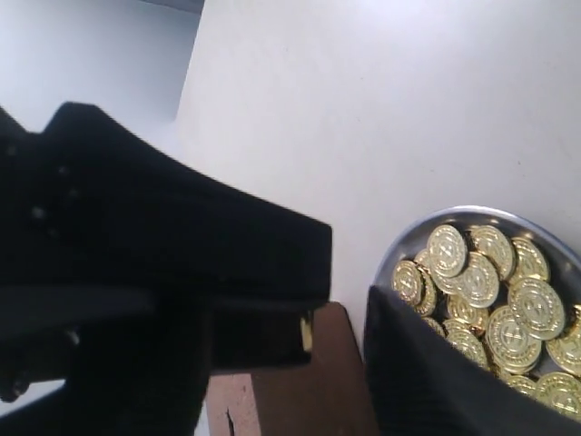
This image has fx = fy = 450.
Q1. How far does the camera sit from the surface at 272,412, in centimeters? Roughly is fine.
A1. Roughly 34 centimeters.

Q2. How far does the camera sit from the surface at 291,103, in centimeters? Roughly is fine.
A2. Roughly 54 centimeters.

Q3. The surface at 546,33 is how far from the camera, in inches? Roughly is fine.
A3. Roughly 10 inches.

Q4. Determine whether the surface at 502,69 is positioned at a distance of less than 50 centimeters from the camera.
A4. Yes.

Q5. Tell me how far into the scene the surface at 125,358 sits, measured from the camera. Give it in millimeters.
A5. Roughly 79 millimeters.

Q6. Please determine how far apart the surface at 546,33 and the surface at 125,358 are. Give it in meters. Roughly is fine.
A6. Roughly 0.28 meters.

